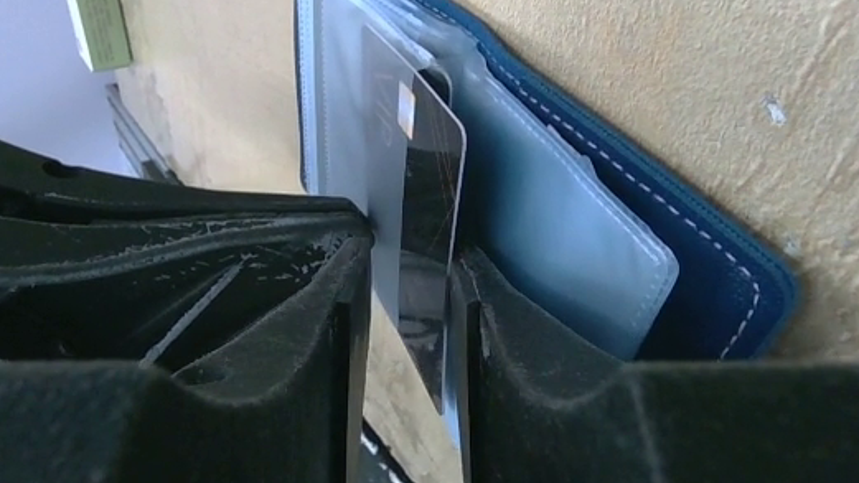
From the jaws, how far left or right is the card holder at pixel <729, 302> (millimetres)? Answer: Something like 48 mm to the right.
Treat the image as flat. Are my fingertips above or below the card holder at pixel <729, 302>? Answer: The fingertips appear above the card holder at pixel <729, 302> in the image.
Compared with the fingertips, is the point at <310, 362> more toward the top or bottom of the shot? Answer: The point at <310, 362> is nearer the bottom of the shot than the fingertips.
